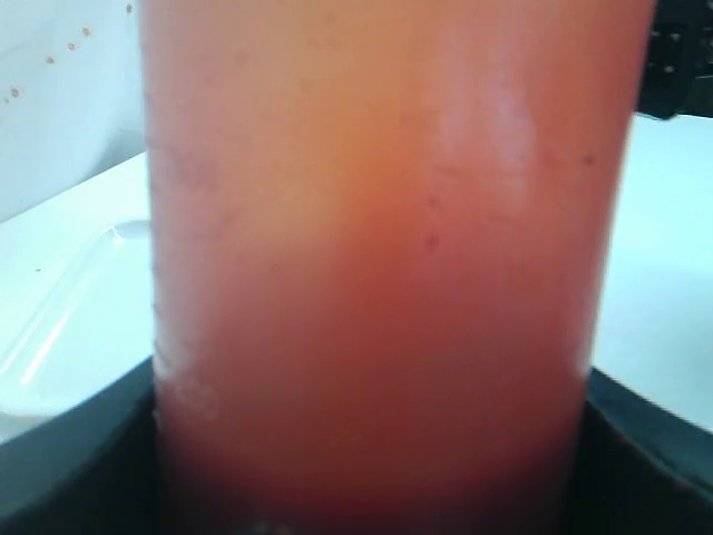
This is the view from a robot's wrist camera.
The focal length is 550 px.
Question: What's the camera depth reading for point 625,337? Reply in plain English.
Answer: The z-distance from the camera to point 625,337 is 33.6cm.

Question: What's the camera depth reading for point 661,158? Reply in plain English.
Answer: The image puts point 661,158 at a depth of 56.8cm.

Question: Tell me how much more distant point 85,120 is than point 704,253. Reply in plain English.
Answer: Point 85,120 is more remote from the camera than point 704,253 by 11.8cm.

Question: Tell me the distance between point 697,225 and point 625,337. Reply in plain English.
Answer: Point 625,337 lies at a distance from point 697,225 of about 17.8cm.

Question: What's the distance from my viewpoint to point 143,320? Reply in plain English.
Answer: Seen from the camera, point 143,320 lies at a depth of 35.1cm.

